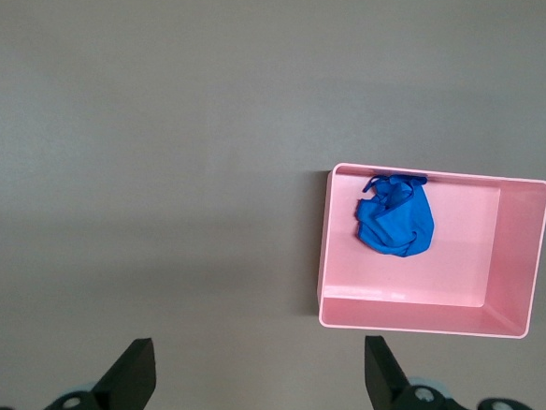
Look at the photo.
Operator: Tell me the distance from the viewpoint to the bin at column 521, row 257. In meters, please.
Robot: Roughly 0.557 m
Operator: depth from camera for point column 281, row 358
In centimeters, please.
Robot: Roughly 64.2 cm
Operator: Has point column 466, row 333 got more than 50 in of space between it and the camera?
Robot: No
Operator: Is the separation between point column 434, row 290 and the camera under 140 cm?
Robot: Yes
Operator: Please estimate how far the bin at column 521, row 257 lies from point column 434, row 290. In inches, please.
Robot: Roughly 5.8 in
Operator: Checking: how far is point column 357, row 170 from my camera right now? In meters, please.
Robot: Roughly 0.571 m
